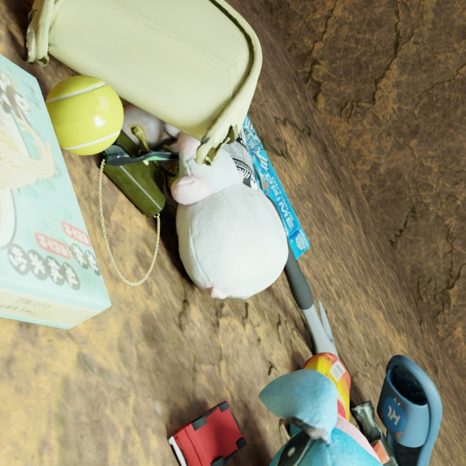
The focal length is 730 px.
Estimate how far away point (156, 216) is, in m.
0.632
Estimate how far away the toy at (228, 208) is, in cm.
72.8
